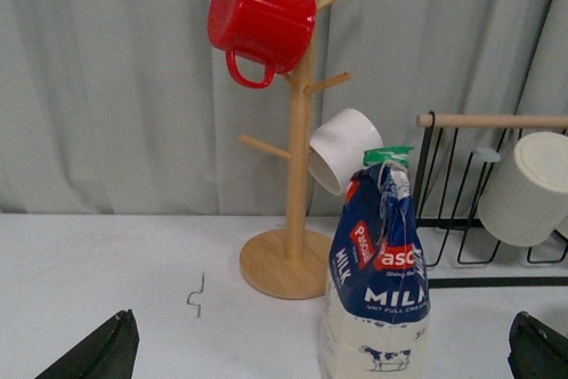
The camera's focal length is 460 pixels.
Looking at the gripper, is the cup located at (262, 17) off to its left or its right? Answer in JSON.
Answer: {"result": "left"}
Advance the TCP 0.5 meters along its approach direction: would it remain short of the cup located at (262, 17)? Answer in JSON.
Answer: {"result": false}
